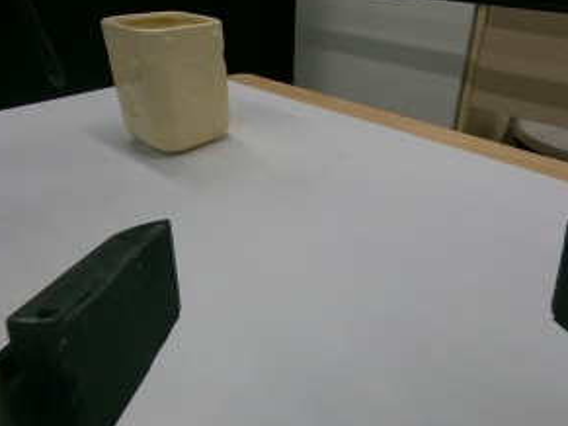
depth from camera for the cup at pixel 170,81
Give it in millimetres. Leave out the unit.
355

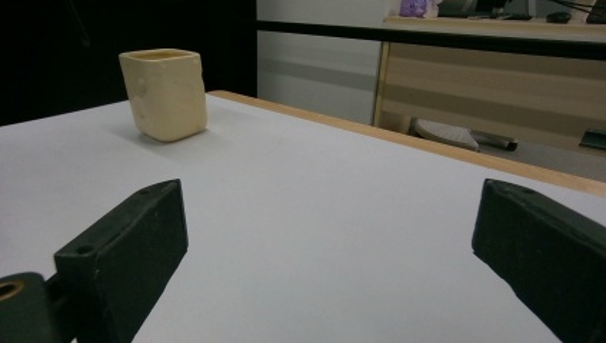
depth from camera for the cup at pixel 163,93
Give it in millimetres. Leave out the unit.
389

